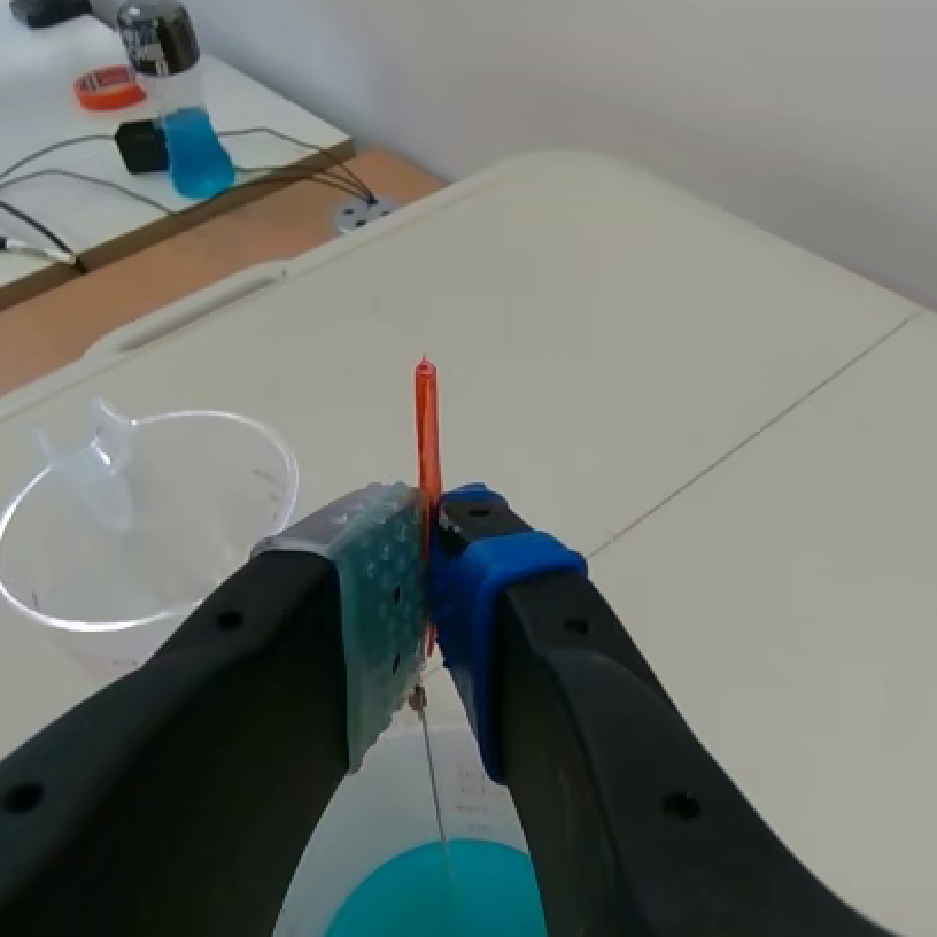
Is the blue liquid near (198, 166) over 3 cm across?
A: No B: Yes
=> B
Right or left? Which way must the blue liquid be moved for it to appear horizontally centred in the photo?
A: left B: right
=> B
